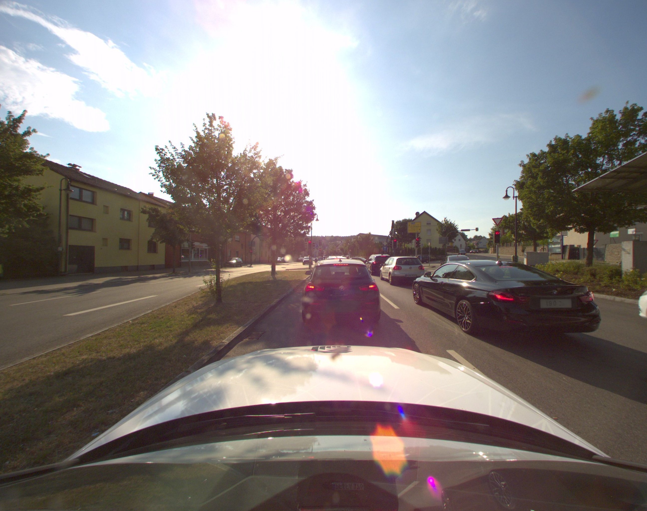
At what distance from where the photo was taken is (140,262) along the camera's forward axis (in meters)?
24.5

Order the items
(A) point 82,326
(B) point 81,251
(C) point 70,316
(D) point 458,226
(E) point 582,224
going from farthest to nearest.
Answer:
(D) point 458,226, (B) point 81,251, (E) point 582,224, (C) point 70,316, (A) point 82,326

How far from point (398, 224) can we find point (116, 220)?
47670 mm

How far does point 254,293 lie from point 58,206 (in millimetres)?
19191

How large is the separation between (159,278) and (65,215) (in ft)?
25.8

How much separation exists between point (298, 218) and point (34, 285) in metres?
15.8

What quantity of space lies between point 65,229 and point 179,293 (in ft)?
48.9

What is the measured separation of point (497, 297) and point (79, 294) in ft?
48.7

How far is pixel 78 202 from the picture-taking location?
18.3 meters

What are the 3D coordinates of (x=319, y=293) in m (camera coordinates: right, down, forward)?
(-0.19, 0.80, 5.02)

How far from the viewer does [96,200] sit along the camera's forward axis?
19.9 metres

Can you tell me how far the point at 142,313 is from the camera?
6.55 meters

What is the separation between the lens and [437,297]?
781 cm

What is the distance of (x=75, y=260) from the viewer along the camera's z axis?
18594 mm

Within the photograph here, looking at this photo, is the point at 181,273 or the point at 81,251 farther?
the point at 181,273

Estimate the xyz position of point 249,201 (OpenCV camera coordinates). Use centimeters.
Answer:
(-238, -158, 731)

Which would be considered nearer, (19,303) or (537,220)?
(19,303)

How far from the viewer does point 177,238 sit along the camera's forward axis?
22808 mm

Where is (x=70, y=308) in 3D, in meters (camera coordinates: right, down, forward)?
(-7.88, 1.65, 7.42)

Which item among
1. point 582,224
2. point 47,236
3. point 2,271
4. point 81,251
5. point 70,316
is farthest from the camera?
point 81,251

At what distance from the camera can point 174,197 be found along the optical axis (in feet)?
20.7

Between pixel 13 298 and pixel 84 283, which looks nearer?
pixel 13 298

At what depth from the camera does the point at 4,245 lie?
14.5 meters
